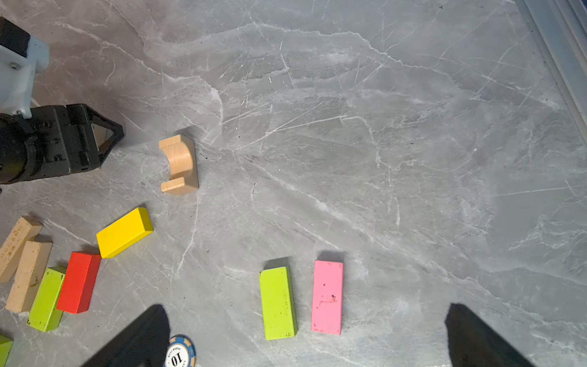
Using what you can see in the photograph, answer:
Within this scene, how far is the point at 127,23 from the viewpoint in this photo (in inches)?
16.87

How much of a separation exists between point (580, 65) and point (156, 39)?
53.3 centimetres

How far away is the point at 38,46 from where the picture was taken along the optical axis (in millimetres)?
296

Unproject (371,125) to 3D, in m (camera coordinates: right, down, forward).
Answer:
(0.090, -0.063, 0.313)

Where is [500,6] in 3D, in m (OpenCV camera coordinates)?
(0.240, -0.191, 0.299)

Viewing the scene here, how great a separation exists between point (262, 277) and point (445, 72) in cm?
29.0

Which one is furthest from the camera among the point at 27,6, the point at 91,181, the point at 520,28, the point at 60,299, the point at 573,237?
the point at 27,6

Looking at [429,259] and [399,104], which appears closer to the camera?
[429,259]

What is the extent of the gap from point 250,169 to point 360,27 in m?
0.214

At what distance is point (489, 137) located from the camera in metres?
0.281

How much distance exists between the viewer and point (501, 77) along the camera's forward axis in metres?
0.287

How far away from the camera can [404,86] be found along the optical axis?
31.1cm

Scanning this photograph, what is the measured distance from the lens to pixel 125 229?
1.139ft

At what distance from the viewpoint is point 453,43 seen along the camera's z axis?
0.305m

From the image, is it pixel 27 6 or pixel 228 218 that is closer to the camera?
pixel 228 218

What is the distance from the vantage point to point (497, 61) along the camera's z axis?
29.0 cm

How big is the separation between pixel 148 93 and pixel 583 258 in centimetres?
51.7

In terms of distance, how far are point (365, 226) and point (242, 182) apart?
14.8 cm

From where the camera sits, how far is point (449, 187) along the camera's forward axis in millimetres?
283

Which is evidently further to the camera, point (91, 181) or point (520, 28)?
point (91, 181)

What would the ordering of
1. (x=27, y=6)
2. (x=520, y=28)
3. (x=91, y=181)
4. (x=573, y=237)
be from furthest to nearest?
(x=27, y=6), (x=91, y=181), (x=520, y=28), (x=573, y=237)

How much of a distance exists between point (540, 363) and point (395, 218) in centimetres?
16.0

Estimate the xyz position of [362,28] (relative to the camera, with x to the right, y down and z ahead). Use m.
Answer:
(0.087, -0.182, 0.335)
